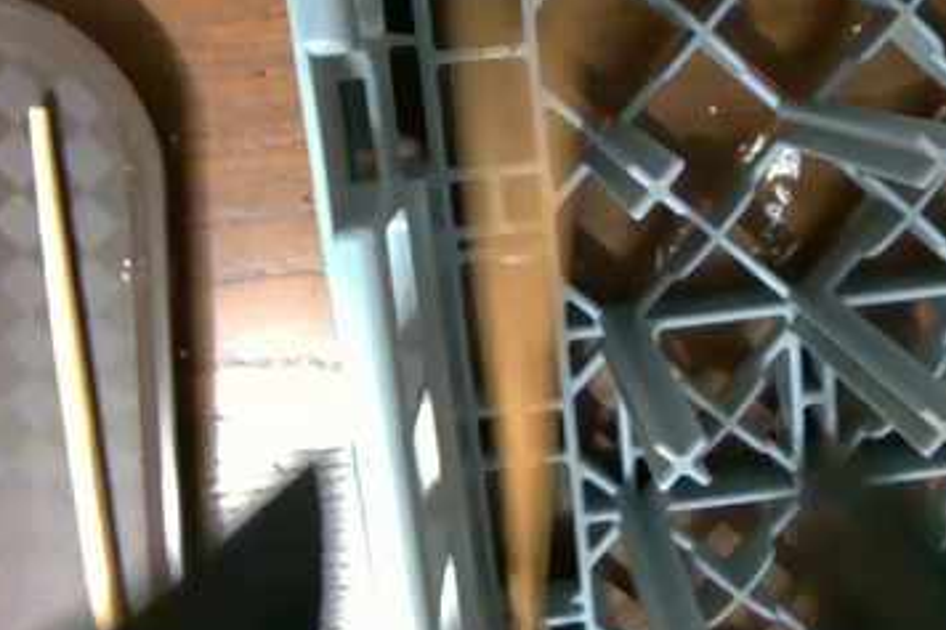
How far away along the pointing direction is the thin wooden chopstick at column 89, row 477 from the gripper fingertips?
12.1 cm
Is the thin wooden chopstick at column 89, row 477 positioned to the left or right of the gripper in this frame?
left
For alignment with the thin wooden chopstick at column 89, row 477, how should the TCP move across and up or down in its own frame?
left by 13.7 cm, down by 10.7 cm
